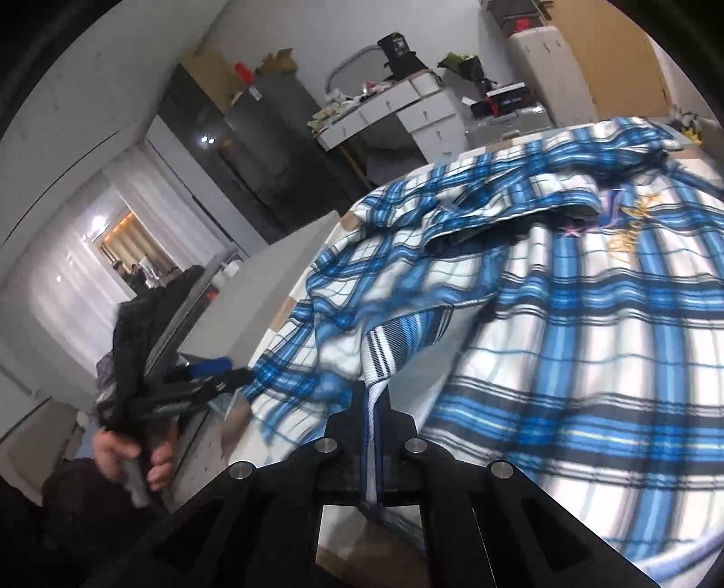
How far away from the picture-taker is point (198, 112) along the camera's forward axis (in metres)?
1.487

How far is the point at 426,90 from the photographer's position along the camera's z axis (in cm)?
112.3

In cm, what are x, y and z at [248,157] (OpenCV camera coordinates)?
(-96.2, -119.2, 177.8)

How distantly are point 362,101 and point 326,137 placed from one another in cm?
36.4

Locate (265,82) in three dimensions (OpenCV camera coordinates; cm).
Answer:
(-71.5, -153.1, 129.9)

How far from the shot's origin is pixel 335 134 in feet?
5.175

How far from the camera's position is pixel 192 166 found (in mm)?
1954

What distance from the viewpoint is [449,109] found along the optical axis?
115.5cm

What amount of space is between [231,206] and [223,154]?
1.909 ft

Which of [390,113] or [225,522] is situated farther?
[390,113]

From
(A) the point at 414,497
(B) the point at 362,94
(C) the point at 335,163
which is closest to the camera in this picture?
(A) the point at 414,497

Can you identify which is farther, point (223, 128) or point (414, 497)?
point (223, 128)

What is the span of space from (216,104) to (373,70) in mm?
1188

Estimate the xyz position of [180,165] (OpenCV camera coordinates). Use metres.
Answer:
(-1.770, -1.342, 1.876)

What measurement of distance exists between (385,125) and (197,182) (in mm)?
1812

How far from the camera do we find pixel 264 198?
6.865 ft

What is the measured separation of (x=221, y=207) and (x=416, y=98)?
1.985 metres

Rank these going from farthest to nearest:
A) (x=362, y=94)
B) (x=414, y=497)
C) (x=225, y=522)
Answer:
(x=362, y=94)
(x=414, y=497)
(x=225, y=522)

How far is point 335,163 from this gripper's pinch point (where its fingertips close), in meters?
1.942

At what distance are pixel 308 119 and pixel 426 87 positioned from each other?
0.852 metres

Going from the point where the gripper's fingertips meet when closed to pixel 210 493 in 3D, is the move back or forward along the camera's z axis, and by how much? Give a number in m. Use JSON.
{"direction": "back", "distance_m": 0.080}

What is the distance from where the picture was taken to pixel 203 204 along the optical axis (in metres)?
2.116

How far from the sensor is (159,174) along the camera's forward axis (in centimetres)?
176.4

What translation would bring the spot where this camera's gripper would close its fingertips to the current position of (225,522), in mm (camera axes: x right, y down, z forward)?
(-32, 9, -88)

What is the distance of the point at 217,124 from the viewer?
5.136 feet

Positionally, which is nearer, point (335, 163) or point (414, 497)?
point (414, 497)
